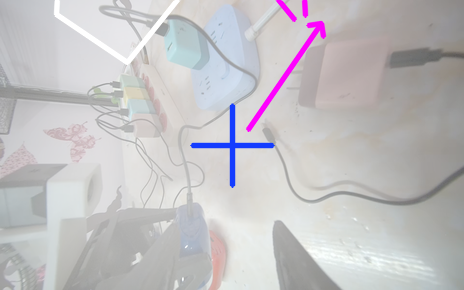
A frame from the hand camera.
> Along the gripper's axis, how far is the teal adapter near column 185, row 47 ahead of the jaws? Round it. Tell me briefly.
Approximately 14 cm.
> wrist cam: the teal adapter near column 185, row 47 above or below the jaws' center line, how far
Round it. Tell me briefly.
Should be 9 cm up.
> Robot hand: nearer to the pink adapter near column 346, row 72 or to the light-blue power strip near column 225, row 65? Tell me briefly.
Looks like the pink adapter.
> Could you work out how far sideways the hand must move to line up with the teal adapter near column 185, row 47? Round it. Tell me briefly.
About 5 cm left.
